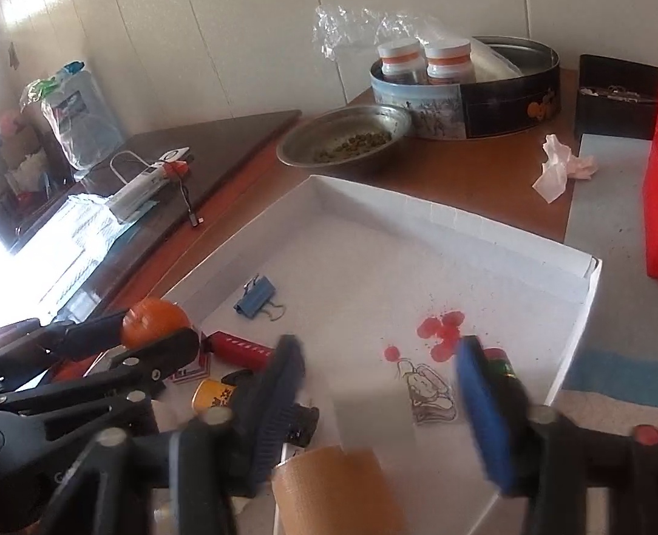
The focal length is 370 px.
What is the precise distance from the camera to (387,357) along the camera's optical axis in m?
0.22

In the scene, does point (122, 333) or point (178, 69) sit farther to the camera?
point (178, 69)

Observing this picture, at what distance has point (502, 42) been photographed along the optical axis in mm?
463

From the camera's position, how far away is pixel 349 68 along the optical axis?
686 millimetres

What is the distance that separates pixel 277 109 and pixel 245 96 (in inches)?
4.24

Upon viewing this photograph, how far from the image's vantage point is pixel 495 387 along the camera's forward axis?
81mm

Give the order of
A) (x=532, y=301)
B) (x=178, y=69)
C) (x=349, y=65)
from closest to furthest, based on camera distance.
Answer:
(x=532, y=301)
(x=349, y=65)
(x=178, y=69)

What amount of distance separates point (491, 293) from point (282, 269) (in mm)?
167

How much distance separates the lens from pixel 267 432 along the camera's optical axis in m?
0.08

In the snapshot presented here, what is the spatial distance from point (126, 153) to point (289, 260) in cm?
105.9

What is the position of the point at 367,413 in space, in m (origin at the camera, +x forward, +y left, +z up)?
(0.115, -0.011, -0.048)

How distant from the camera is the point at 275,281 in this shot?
30.4cm

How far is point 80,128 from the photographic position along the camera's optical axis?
1.20m

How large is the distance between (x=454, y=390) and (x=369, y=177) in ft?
0.78

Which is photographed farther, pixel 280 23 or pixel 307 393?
pixel 280 23

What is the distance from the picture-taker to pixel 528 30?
44.8 centimetres

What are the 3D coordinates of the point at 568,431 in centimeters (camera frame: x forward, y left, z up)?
(6.1, -4.8, -3.6)
